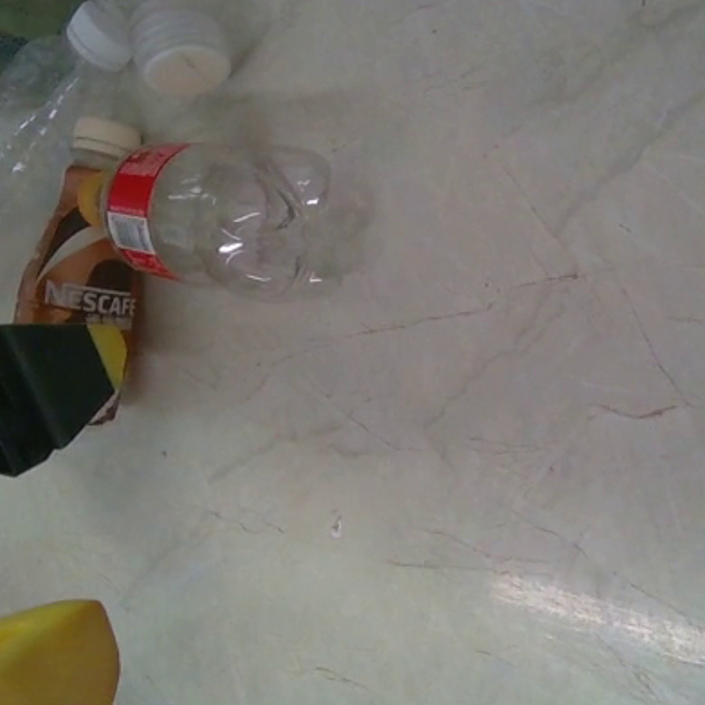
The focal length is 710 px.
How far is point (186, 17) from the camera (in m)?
0.304
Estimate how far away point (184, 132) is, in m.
0.367
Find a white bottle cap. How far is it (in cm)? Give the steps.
Position in the image: (179, 42)
Endpoints: (136, 58), (222, 34)
Span in pixels = √((222 - 136)² + (58 - 34)²) = 89 px
Physical span ≈ 3.8 cm
Depth = focal length × physical span / span in pixels = 710 × 3.8 / 89 = 30.3 cm
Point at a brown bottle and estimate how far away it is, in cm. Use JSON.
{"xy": [74, 283], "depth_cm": 36.1}
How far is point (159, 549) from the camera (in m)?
0.407
